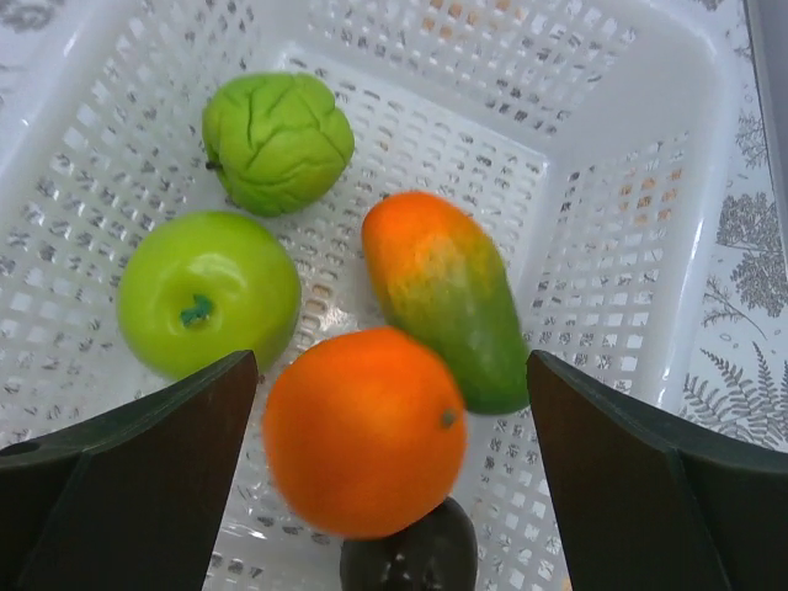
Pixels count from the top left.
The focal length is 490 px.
Estimate how far from the lens the bumpy green fruit is.
The camera is 213 mm from the bumpy green fruit.
Which has more distance from the camera: the white basket or the green apple at (209, 289)?
Farther: the white basket
Width of the bumpy green fruit please.
65 mm wide.
